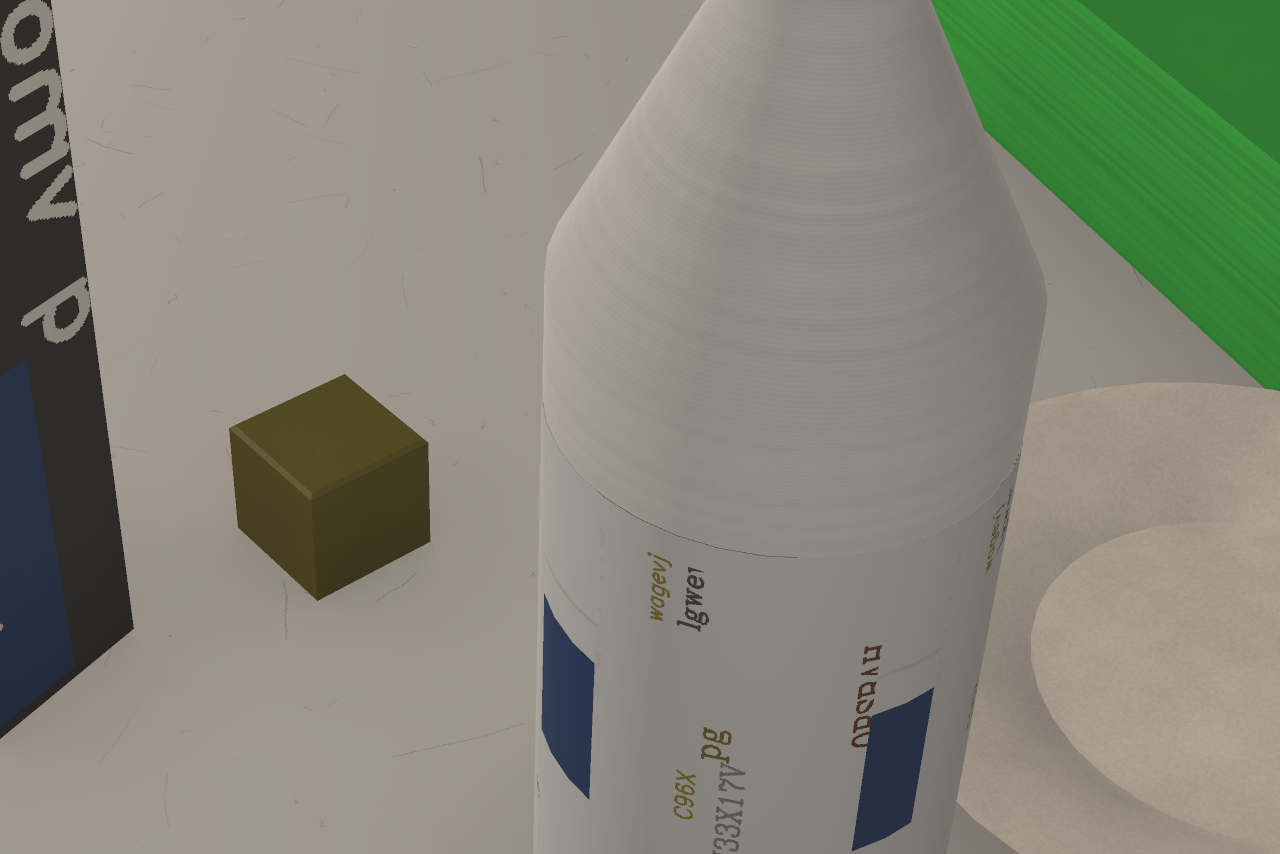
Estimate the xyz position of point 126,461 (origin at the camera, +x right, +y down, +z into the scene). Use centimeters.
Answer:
(-10.9, 0.7, 50.2)

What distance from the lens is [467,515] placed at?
19.39 inches

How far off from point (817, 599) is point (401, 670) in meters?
0.168

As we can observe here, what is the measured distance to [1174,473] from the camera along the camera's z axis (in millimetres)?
498

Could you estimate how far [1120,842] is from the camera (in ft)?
1.362

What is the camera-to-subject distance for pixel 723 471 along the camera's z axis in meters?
0.294

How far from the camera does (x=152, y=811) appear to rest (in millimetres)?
426

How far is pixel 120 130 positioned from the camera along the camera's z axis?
1.975 ft

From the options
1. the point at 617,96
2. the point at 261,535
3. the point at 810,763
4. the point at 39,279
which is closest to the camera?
the point at 810,763

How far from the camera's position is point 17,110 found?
377 millimetres

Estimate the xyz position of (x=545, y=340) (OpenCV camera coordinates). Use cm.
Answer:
(-1.3, -1.2, 31.5)

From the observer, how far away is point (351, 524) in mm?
464

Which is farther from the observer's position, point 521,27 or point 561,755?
point 521,27

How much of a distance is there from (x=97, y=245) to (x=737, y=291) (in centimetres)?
31.2

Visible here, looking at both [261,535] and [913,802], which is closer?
[913,802]

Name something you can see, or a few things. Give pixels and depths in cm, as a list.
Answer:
- cube (331, 485): 45.5 cm

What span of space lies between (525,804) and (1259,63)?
1.093ft

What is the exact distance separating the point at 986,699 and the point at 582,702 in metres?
0.130
